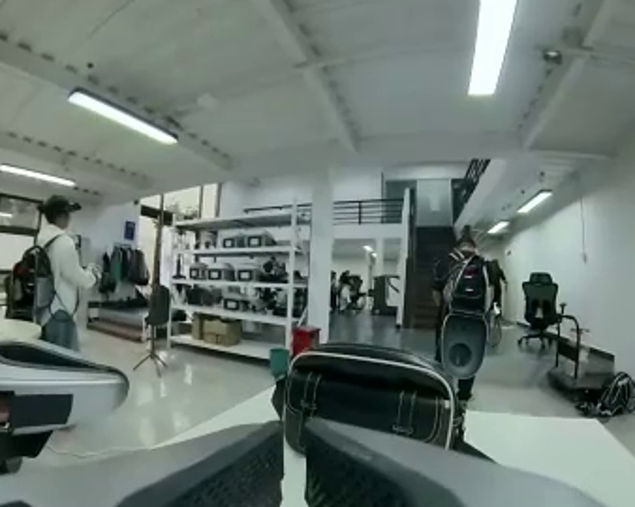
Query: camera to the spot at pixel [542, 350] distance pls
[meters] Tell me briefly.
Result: 3.31 m.
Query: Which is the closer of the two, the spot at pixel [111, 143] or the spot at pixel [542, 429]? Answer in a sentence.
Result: It's the spot at pixel [542, 429].
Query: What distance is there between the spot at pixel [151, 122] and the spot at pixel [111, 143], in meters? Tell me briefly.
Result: Somewhere around 1.38 m.
